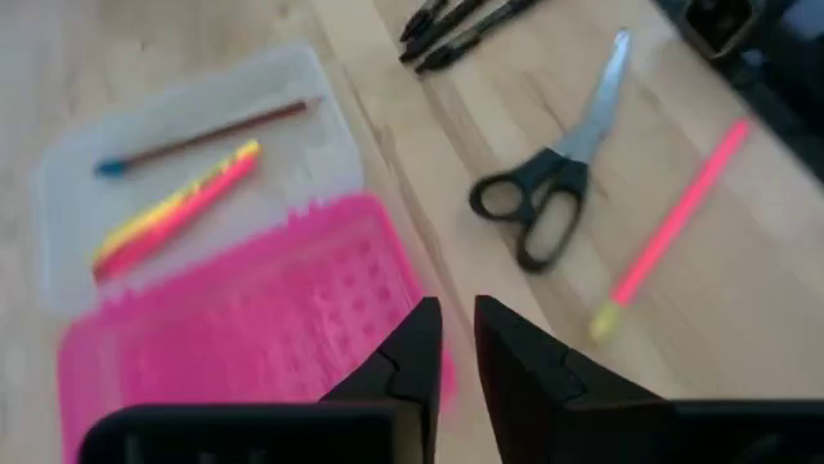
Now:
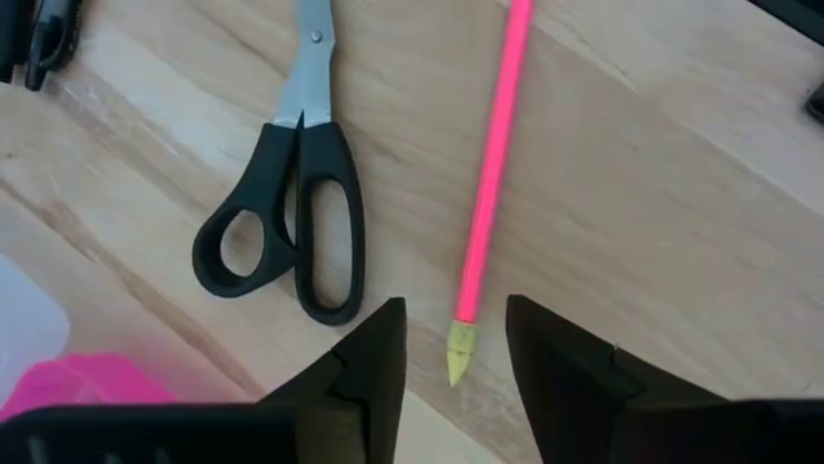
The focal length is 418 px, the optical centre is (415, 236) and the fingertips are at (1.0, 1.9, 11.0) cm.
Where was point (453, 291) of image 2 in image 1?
[612, 287]
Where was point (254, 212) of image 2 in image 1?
[517, 184]
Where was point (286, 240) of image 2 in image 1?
[529, 207]
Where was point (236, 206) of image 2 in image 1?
[509, 177]
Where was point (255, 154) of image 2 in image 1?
[535, 157]
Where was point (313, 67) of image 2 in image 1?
[586, 135]
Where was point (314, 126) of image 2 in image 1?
[576, 161]
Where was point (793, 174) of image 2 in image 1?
out of view
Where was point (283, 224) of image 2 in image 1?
[531, 199]
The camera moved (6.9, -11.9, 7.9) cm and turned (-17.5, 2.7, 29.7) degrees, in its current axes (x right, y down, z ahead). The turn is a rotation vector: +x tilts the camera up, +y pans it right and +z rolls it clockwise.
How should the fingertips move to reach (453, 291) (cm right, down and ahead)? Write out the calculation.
In image 1: (612, 287)
Lens distortion: small
With the camera's turn undone = (612, 287) rotated by (17.5, -2.7, -29.7) degrees = (564, 61)
Parallax in y = 61 − 291 = -230 px
Pixels from centre = 61 − 236 = -175 px
Depth = (focal length × move down − pixels from centre × move ahead) ÷ parallax = (418 × (-11.9) − (-175) × 7.9) ÷ (-230) = (-4974.2 − (-1382.5)) ÷ (-230) = -3591.7 ÷ (-230) = 15.6 cm
Right of the camera = (x − centre x) × depth ÷ focal length = (453 − 415) × 15.6 ÷ 418 = 1.4 cm
Down from the camera = (y − centre y) × depth ÷ focal length = (291 − 236) × 15.6 ÷ 418 = 2.1 cm
Offset = (right, down, depth) − fingertips = (1.4, 2.1, 15.6) − (1.0, 1.9, 11.0) = (0.4, 0.2, 4.6) cm
Would closing now pinch that exact spot? no
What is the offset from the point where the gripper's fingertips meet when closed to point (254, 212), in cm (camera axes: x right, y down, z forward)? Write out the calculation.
In image 1: (517, 184)
Lens distortion: small
With the camera's turn undone = (517, 184) rotated by (17.5, -2.7, -29.7) degrees = (429, 7)
Parallax in y = 7 − 212 = -205 px
Pixels from centre = 7 − 236 = -229 px
Depth = (focal length × move down − pixels from centre × move ahead) ÷ parallax = (418 × (-11.9) − (-229) × 7.9) ÷ (-205) = (-4974.2 − (-1809.1)) ÷ (-205) = -3165.1 ÷ (-205) = 15.4 cm
Right of the camera = (x − centre x) × depth ÷ focal length = (254 − 415) × 15.4 ÷ 418 = -5.9 cm
Down from the camera = (y − centre y) × depth ÷ focal length = (212 − 236) × 15.4 ÷ 418 = -0.9 cm
Offset = (right, down, depth) − fingertips = (-5.9, -0.9, 15.4) − (1.0, 1.9, 11.0) = (-6.9, -2.8, 4.4) cm
Would closing now pinch that exact spot? no
